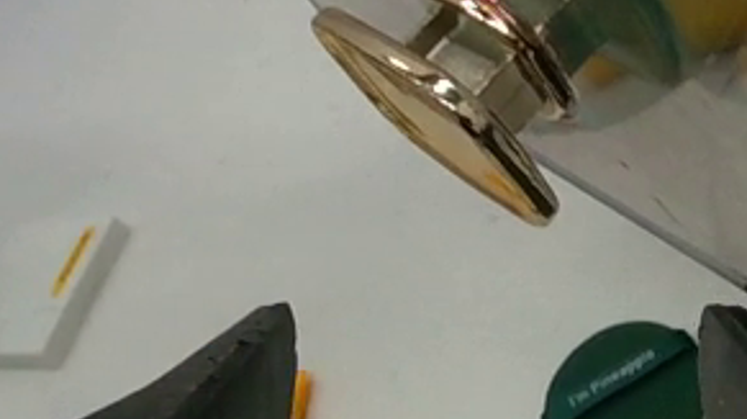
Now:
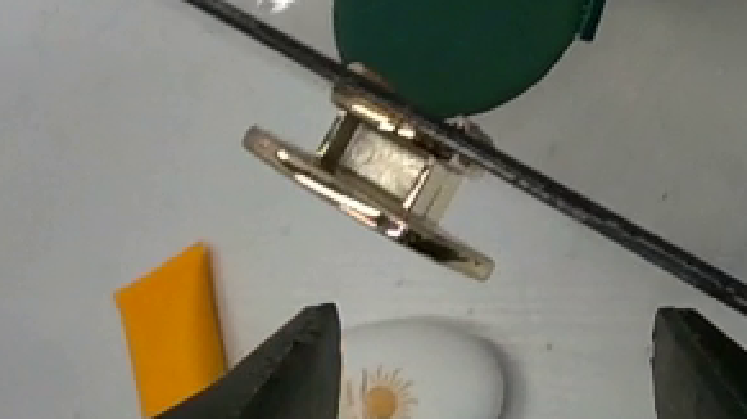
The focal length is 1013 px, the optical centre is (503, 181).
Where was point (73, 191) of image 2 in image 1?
[204, 302]
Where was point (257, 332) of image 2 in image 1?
out of view
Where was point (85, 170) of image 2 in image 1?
[222, 285]
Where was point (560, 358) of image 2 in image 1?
out of view
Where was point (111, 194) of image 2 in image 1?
[238, 310]
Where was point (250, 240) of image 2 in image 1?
[355, 377]
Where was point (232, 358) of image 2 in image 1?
out of view
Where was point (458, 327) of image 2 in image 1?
out of view
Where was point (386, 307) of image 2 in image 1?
out of view
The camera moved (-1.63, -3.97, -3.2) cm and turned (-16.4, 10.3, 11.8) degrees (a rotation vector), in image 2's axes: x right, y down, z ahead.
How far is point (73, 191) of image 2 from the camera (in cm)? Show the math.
In image 1: (204, 302)
Lens distortion: small
With the camera's turn undone = (204, 302) rotated by (16.4, -10.3, -11.8) degrees = (-3, 93)
Parallax in y = 93 - 191 = -98 px
Pixels from centre = 93 - 181 = -88 px
Depth = (focal length · move down - pixels from centre · move ahead) / parallax = (1013 · (-3.97) - (-88) · (-3.2)) / (-98) = (-4021.61 - 281.6) / (-98) = -4303.21 / (-98) = 43.9 cm
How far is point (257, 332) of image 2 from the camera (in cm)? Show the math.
In image 1: out of view, so can't triangulate
Depth ≈ 37.9 cm
